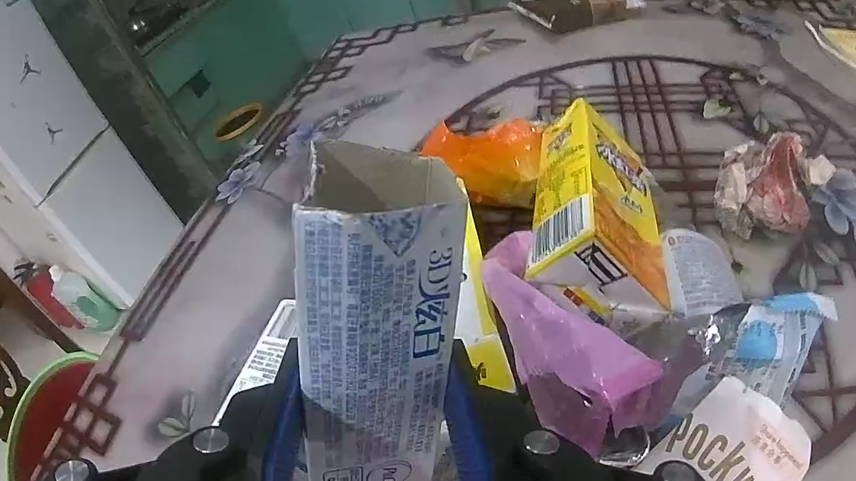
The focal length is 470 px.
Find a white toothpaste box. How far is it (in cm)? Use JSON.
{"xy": [378, 226], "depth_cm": 8.6}
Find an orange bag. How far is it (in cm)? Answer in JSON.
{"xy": [496, 164], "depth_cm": 28.1}
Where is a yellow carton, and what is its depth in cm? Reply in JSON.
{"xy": [594, 212], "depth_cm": 15.9}
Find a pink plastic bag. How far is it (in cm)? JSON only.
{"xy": [581, 377], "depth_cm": 13.5}
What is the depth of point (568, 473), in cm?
6.7
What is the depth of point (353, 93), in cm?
57.0
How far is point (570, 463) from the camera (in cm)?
7.0
